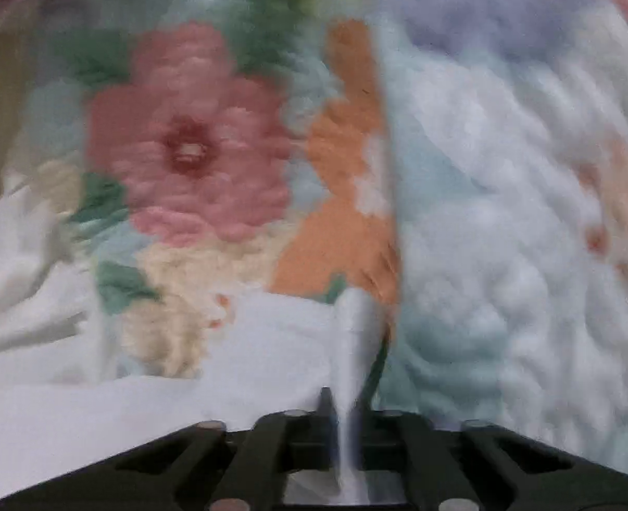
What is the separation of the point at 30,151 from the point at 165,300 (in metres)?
0.171

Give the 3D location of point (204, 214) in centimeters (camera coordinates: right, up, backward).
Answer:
(-7.1, 2.8, -24.2)

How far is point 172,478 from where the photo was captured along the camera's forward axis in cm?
5.8

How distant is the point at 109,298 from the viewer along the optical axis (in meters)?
0.200

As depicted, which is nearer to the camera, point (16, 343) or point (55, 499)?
point (55, 499)

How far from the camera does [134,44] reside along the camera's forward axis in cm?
20.2

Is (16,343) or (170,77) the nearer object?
(16,343)

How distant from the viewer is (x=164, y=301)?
0.203 metres

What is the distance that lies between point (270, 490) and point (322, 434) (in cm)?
3.1

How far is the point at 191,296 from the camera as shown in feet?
0.682

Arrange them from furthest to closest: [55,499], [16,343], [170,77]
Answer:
[170,77] → [16,343] → [55,499]

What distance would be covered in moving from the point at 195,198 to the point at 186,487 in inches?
8.25

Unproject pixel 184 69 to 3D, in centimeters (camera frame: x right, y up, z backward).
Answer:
(-8.4, 12.0, -21.6)

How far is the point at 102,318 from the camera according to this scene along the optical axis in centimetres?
19.1

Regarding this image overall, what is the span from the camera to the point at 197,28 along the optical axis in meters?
0.203

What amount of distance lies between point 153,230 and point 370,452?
208 millimetres

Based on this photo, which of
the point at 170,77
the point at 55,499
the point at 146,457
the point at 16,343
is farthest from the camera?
the point at 170,77

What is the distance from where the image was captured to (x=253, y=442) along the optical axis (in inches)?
2.97

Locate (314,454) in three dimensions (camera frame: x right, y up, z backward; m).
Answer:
(0.000, -0.047, -0.082)

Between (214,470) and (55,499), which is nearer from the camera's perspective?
(55,499)

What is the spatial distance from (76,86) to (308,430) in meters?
0.261

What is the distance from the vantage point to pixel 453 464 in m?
0.063

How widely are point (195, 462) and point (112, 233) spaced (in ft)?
0.688
